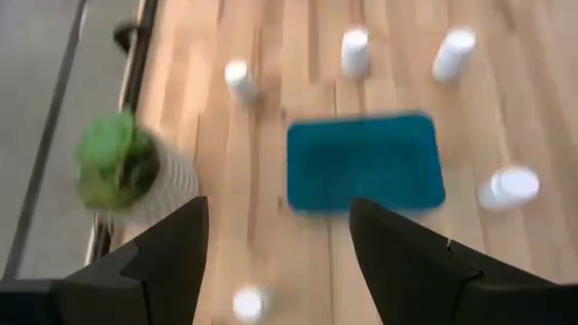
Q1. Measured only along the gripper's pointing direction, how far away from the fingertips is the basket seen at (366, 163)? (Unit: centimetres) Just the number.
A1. 35.8

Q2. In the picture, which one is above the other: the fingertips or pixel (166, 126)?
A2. pixel (166, 126)

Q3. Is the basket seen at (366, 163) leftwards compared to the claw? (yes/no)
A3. no

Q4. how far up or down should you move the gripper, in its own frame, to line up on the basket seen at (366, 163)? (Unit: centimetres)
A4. down 12.4

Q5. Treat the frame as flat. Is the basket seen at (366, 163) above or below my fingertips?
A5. above

